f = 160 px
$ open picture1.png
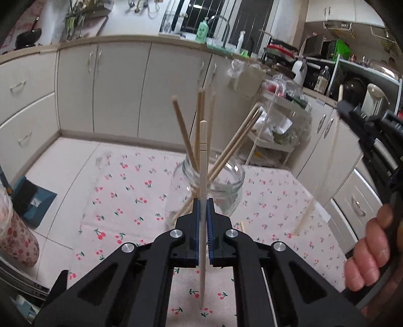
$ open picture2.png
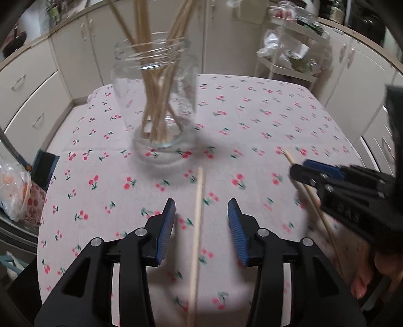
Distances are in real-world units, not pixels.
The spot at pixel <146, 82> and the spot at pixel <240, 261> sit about 18 cm from each other.
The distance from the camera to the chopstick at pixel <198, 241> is 13 cm.
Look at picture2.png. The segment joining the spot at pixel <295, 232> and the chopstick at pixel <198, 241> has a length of 10 cm.
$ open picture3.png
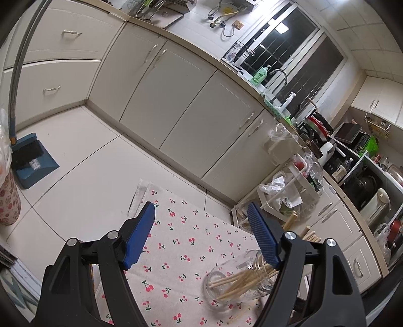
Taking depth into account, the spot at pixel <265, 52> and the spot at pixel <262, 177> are 135 cm apart.
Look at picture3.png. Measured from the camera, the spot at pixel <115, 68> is 85 cm away.
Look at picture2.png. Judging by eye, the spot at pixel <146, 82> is 11 cm from the camera.
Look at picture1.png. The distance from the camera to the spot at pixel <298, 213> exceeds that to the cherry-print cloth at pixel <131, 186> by 5 cm.
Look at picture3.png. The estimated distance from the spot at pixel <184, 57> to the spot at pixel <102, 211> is 97 cm.
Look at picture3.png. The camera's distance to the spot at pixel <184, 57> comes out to 79 cm.
